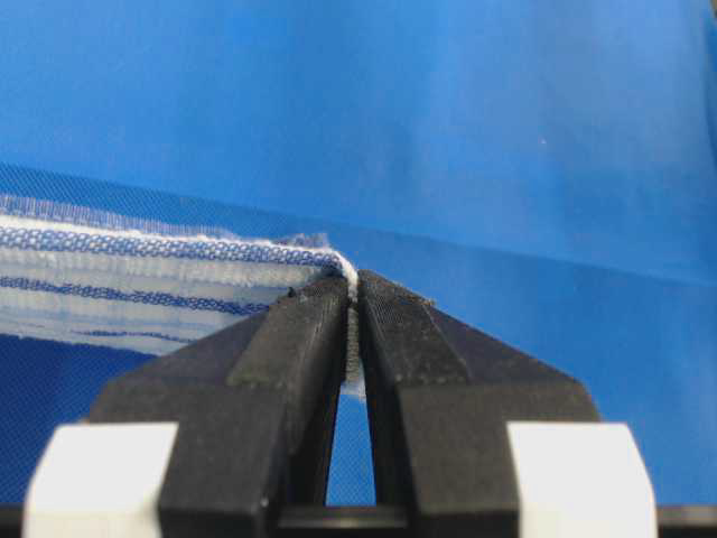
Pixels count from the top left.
Query: Point (225, 465): less than 20 centimetres from camera?
Result: Yes.
Query: Point (466, 193): less than 80 centimetres from camera?
Result: Yes.
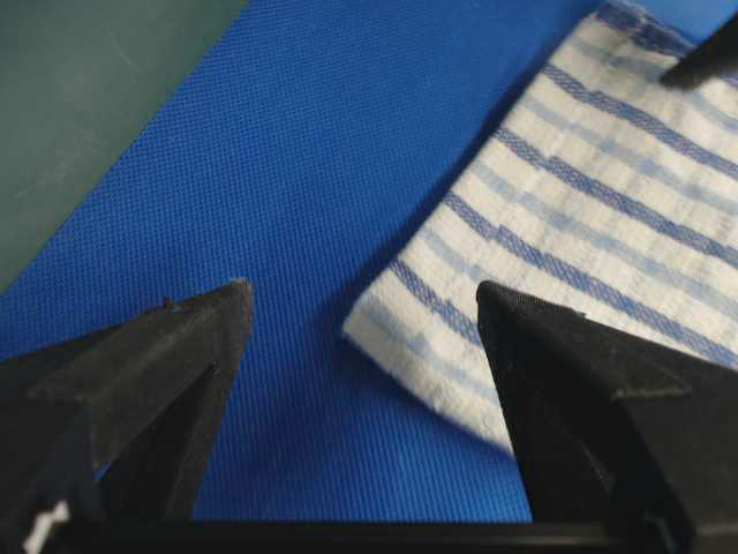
Query: Point (698, 471): less than 17 centimetres from camera?
Result: Yes.
Query: Point (699, 169): less than 10 centimetres from camera?
Result: No.
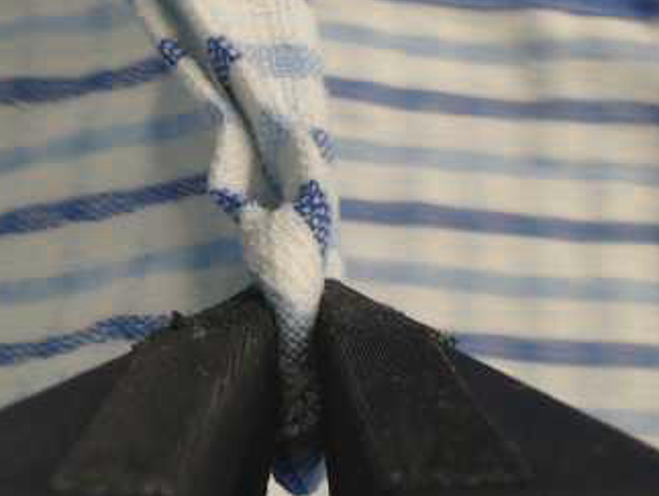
Query: Point (76, 274): less than 10 centimetres from camera?
Result: No.
Query: Point (7, 145): less than 10 centimetres from camera?
Result: No.
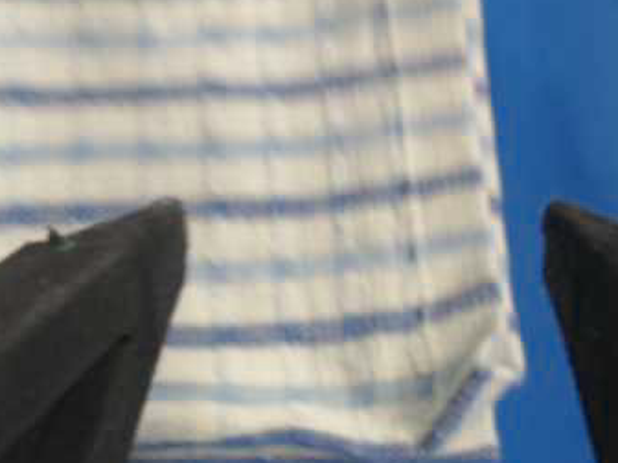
Query: Point (68, 214): less than 40 centimetres from camera?
Result: Yes.
Query: Point (431, 11): less than 30 centimetres from camera?
Result: Yes.
